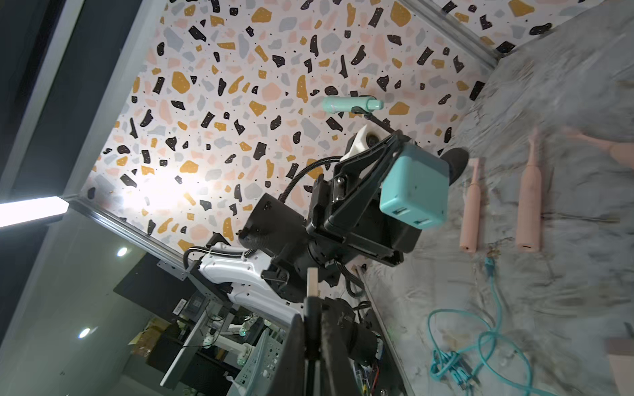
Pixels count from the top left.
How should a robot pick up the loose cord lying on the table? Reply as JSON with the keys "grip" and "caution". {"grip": "Pinch the cord gently near one end and lift it slowly", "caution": "Avoid pulling the loops tight or snagging nearby items"}
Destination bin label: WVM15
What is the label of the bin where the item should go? The destination bin label is WVM15.
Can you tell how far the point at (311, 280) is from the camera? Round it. 0.10 meters
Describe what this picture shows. A robot arm with black and white parts is near a teal block-shaped charger beside a grey marbled surface with pink toothbrush-like items and a teal cable, in front of a colourful terrazzo-patterned backdrop.
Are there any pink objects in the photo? Yes, there are pink objects on the grey surface.
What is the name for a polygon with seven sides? A heptagon
